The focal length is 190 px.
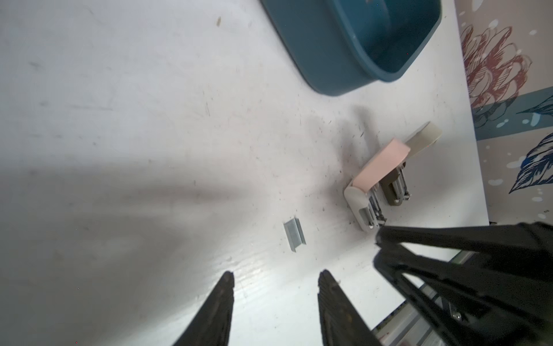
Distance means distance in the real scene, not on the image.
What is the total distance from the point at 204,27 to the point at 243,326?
20.8 centimetres

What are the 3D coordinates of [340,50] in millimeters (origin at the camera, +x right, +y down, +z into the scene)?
(48, -82, 146)

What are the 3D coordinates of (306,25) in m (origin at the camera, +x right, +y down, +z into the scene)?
(0.025, -0.104, 0.152)

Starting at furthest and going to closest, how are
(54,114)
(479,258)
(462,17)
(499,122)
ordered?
(462,17) > (499,122) > (479,258) > (54,114)

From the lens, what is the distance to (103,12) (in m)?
0.12

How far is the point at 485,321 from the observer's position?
0.10 m

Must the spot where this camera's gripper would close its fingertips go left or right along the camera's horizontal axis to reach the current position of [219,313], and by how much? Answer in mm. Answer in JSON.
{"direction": "left", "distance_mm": 19}

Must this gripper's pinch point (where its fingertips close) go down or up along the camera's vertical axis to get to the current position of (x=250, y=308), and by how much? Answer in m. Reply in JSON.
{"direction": "down", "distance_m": 0.046}

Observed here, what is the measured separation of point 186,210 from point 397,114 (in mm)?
314

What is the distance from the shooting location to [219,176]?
14.2 centimetres

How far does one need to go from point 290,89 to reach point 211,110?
3.20 inches

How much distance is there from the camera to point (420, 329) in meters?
0.27

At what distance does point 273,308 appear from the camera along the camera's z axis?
154mm

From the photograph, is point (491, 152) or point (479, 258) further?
point (491, 152)

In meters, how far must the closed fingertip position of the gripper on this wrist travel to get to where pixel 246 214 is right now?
0.06

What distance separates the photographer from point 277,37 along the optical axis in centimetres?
18.4

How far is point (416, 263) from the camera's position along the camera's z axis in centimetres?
11.3

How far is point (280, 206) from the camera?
0.548 feet

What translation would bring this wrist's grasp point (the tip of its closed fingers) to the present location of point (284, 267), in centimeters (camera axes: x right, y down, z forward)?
(0.9, 2.7, 6.9)

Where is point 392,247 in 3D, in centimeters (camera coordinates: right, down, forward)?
(8.4, 5.3, 14.0)

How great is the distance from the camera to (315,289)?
0.585 ft

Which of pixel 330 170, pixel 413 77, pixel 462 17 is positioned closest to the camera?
pixel 330 170

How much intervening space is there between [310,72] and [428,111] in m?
0.31

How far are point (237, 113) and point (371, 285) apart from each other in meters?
0.23

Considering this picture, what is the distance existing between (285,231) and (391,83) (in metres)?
0.27

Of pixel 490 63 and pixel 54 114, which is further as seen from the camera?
pixel 490 63

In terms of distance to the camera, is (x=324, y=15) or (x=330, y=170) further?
(x=330, y=170)
